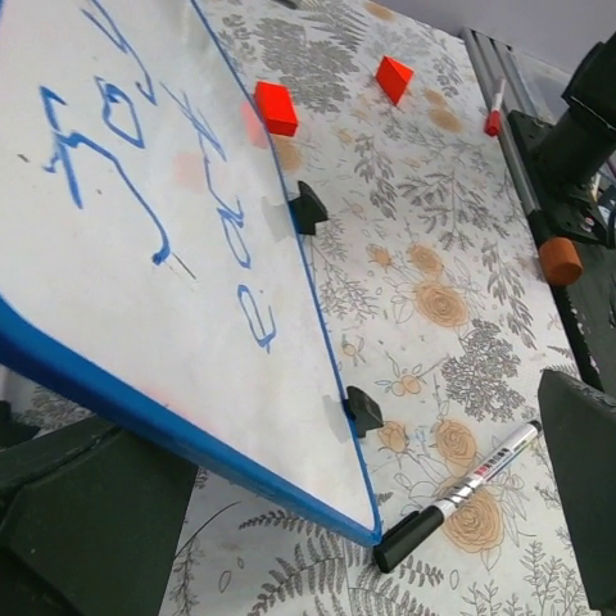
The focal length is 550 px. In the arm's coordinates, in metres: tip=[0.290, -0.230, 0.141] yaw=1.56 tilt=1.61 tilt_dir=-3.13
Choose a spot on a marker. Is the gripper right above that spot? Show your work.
Marker: pixel (421, 522)
Going straight down, the gripper lands at: (265, 545)
Error right in the image ≈ 0.072 m
Error up in the image ≈ 0.018 m
Image right, in the arm's axes = (cos(yaw), sin(yaw)) = (cos(1.56), sin(1.56)) = (0.011, 1.000)
Image up, in the arm's axes = (-sin(yaw), cos(yaw)) = (-1.000, 0.011)
Move = error right * image right + error up * image up = 0.072 * (0.011, 1.000) + 0.018 * (-1.000, 0.011) = (-0.017, 0.072) m
New position = tip + move = (0.290, -0.230) + (-0.017, 0.072) = (0.273, -0.158) m
Distance to move = sqrt((-0.017)^2 + 0.072^2) = 0.074 m
Lined up (within 0.02 m)? 0.074 >= 0.02, so no
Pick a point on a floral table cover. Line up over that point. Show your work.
Floral table cover: pixel (433, 291)
Going straight down, the gripper lands at: (265, 545)
Error right in the image ≈ 0.093 m
Error up in the image ≈ 0.188 m
Image right, in the arm's axes = (cos(yaw), sin(yaw)) = (cos(1.56), sin(1.56)) = (0.011, 1.000)
Image up, in the arm's axes = (-sin(yaw), cos(yaw)) = (-1.000, 0.011)
Move = error right * image right + error up * image up = 0.093 * (0.011, 1.000) + 0.188 * (-1.000, 0.011) = (-0.187, 0.095) m
New position = tip + move = (0.290, -0.230) + (-0.187, 0.095) = (0.103, -0.135) m
Distance to move = sqrt((-0.187)^2 + 0.095^2) = 0.210 m
Lined up to begin with (within 0.02 m)? 0.210 >= 0.02, so no
